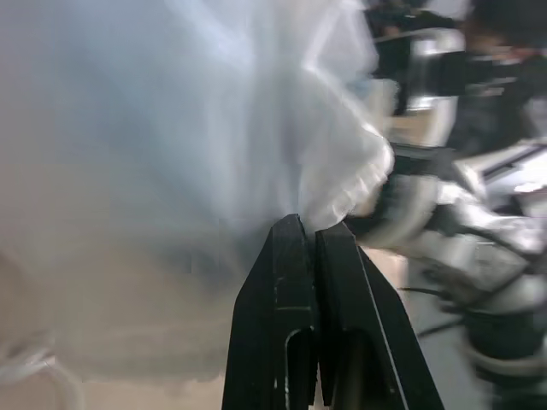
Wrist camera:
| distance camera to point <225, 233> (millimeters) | 91 |
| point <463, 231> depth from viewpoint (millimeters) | 178 |
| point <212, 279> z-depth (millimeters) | 95 |
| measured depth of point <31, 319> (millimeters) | 94 |
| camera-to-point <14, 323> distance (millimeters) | 100 |
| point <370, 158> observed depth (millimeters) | 83 |
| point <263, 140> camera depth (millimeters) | 97 |
